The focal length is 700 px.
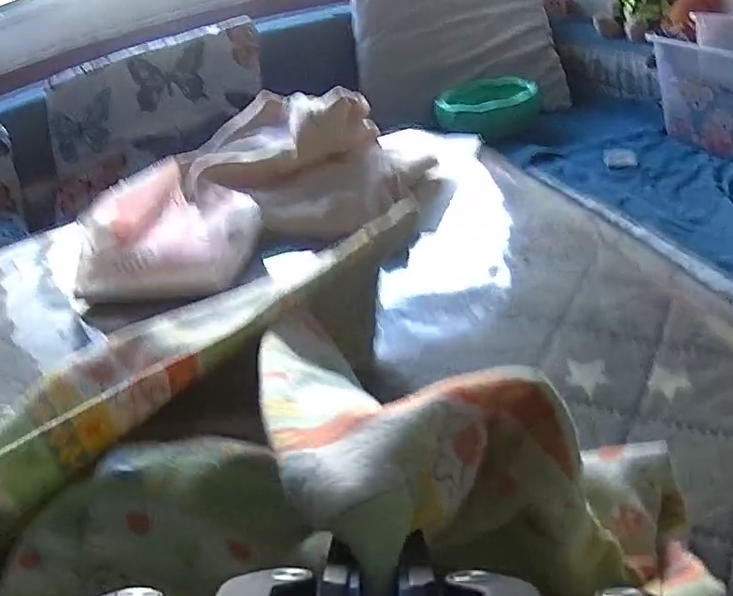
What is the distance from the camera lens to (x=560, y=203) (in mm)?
459

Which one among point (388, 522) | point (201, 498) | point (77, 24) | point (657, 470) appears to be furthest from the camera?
point (77, 24)

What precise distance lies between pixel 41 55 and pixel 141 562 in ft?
7.820

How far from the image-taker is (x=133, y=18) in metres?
2.320

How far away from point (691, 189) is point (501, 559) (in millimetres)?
1221

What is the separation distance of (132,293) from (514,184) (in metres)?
0.284

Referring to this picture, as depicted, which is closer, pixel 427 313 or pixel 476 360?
pixel 476 360

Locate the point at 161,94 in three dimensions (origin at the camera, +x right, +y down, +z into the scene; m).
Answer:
(-0.547, -0.553, 1.747)

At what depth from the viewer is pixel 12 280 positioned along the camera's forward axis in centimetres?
52.9

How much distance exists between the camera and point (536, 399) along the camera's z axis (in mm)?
148

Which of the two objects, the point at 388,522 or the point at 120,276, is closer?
the point at 388,522

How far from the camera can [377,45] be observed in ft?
6.082

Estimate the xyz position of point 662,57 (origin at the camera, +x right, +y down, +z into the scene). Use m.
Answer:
(0.664, -0.561, 1.405)

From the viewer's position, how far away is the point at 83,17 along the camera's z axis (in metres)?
2.274

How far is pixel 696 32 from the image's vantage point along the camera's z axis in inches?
51.73

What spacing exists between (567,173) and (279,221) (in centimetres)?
100.9

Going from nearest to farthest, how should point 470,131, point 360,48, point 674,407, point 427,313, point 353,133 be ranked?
point 674,407
point 427,313
point 353,133
point 470,131
point 360,48

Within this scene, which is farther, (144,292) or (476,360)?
(144,292)

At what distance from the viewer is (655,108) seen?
1.610 meters

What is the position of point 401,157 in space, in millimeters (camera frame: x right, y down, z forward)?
(26, -106, 514)

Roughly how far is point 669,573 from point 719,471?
6.9 centimetres

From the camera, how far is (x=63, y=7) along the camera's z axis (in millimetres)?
2249

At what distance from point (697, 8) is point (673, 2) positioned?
0.129 meters
